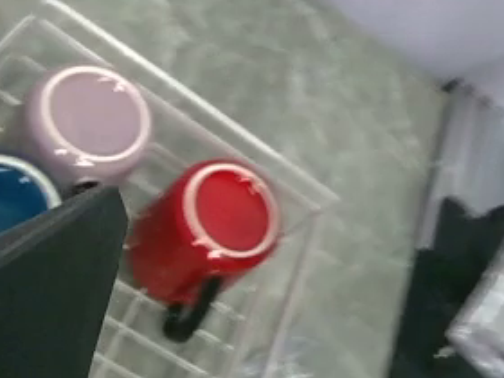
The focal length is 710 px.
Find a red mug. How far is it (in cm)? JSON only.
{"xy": [211, 227], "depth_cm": 46.8}
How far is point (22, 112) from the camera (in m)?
0.43
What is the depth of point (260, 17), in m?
0.78
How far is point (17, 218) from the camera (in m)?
0.40
